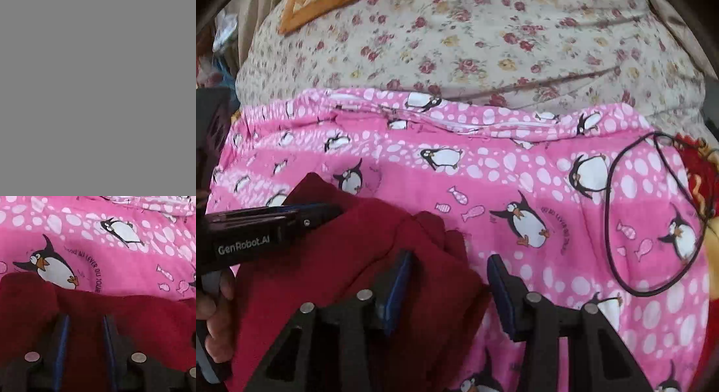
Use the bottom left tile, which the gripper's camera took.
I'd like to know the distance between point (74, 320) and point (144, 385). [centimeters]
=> Straight line: 6.5 cm.
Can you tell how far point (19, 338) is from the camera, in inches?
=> I'd say 4.2 in.
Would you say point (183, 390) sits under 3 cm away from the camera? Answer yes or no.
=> No.
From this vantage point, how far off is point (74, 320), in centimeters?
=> It's about 12.0 cm away.
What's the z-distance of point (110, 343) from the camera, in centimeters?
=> It's roughly 9.5 cm from the lens.
